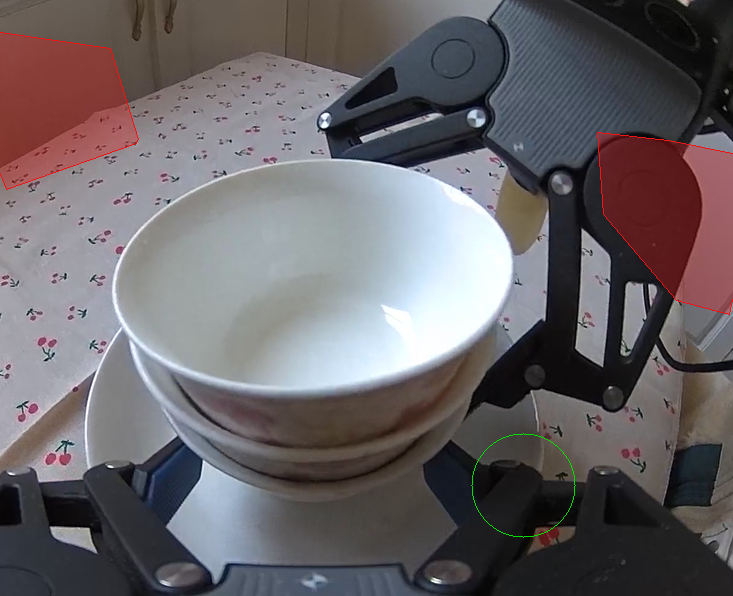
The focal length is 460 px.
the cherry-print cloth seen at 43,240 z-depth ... 27.0 cm
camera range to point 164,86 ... 72.3 cm
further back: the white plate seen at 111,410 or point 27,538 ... the white plate seen at 111,410
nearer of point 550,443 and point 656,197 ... point 656,197
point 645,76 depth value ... 11.7 cm
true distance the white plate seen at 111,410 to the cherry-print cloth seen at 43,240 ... 19.8 cm
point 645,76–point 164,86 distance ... 82.5 cm
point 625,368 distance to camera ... 12.9 cm
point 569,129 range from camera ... 13.4 cm
